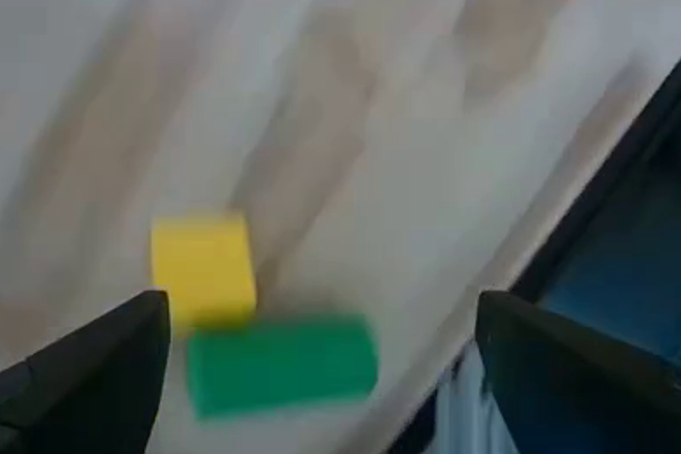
Zoomed in at the bottom of this image and scrolling up, which of the yellow block at (204, 268) or the green block at (281, 360) comes into view first?
A) the yellow block
B) the green block
=> B
Using screen coordinates where y increases downward, is the dy needed to move a cursor from the green block at (281, 360) to the yellow block at (204, 268) positive or negative?
A) positive
B) negative
=> B
